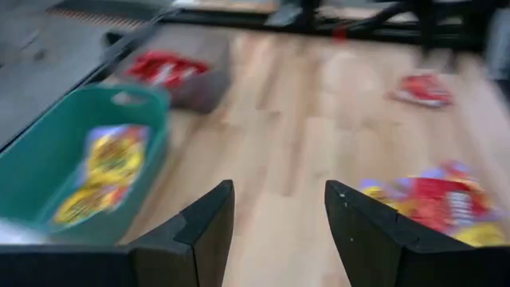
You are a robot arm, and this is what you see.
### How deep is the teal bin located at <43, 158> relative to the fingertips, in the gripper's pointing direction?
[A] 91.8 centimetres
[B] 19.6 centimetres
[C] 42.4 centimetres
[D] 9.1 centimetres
B

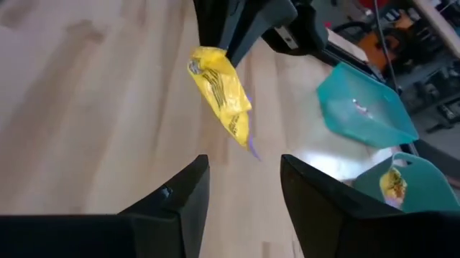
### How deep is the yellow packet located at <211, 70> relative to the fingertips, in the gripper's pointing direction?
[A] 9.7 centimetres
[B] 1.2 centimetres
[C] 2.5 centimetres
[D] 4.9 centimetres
D

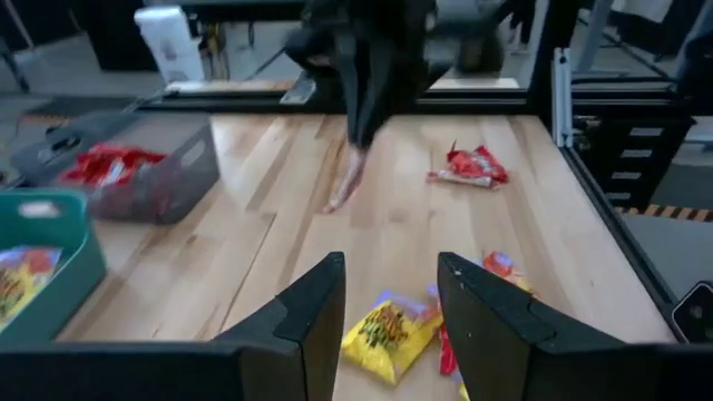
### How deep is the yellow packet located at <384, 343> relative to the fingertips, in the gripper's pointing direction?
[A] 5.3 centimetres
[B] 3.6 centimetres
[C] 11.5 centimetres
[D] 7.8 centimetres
C

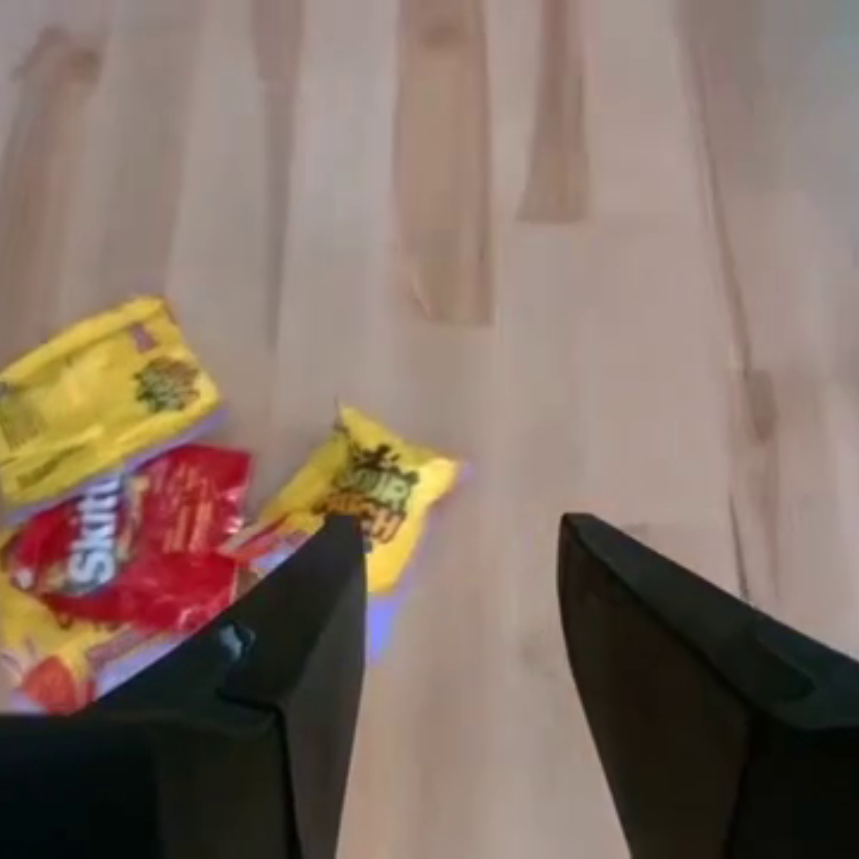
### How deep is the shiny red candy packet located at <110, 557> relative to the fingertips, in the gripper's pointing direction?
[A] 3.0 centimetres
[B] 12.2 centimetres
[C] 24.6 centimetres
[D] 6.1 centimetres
B

